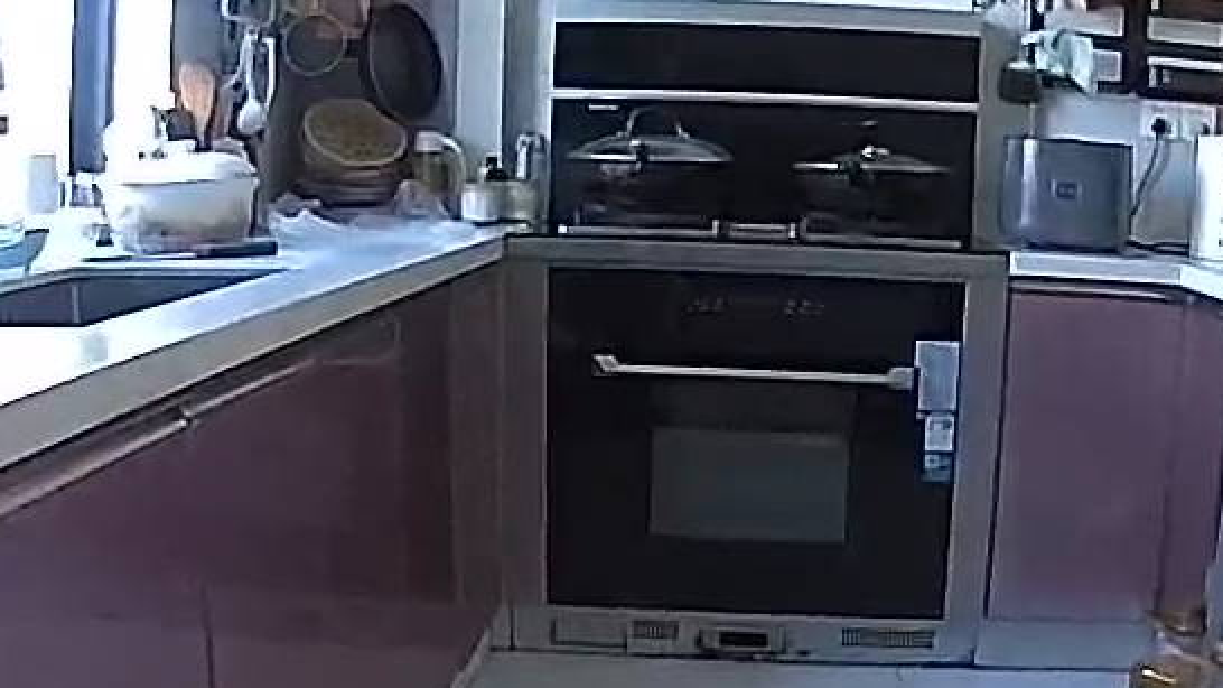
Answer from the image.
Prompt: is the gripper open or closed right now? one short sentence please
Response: i can't tell, because no gripper is visible in the photo.

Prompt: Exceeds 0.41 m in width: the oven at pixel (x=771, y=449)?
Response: Yes.

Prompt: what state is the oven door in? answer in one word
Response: shut

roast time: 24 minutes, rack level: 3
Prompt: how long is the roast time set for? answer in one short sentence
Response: the roast time is 24 minutes.

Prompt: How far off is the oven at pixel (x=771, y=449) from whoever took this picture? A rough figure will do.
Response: 2.5 m.

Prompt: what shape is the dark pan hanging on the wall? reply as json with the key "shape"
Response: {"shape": "round"}

